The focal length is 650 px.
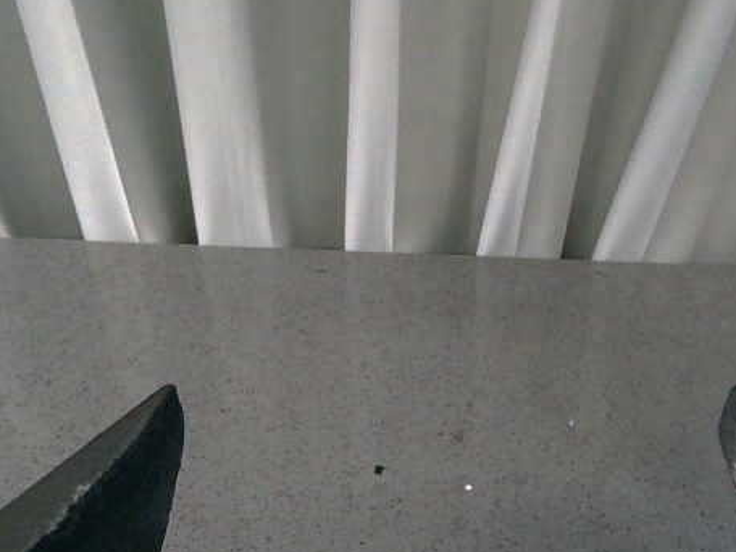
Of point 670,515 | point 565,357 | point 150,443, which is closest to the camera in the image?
point 150,443

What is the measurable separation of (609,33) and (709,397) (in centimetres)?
31.3

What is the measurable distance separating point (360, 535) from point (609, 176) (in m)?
0.433

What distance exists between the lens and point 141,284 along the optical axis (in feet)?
2.011

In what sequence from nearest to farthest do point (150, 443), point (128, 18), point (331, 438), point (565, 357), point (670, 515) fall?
point (150, 443)
point (670, 515)
point (331, 438)
point (565, 357)
point (128, 18)

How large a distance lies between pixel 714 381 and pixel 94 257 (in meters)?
0.582

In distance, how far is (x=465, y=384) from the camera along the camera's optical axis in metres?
0.496

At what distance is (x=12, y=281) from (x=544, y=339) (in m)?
0.496

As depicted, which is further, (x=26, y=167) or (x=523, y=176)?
(x=26, y=167)

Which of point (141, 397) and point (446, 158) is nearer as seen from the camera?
point (141, 397)

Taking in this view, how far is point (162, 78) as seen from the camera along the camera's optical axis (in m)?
0.604

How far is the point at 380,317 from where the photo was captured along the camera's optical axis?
574mm

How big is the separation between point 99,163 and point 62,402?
0.249m

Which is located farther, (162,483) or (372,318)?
(372,318)

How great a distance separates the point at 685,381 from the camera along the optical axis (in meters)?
0.503

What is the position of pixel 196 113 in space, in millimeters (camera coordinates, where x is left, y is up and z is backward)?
(157, 148, -591)

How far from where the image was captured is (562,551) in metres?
0.372

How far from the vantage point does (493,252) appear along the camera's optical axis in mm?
670

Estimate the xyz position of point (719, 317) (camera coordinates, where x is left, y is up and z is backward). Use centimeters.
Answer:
(-32.2, -3.8, -57.9)

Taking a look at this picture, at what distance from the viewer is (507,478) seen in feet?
1.373

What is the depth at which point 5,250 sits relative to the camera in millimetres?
663

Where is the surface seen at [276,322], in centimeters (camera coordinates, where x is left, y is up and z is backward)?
(7.9, -4.0, -56.5)

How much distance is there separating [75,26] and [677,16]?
19.79 inches
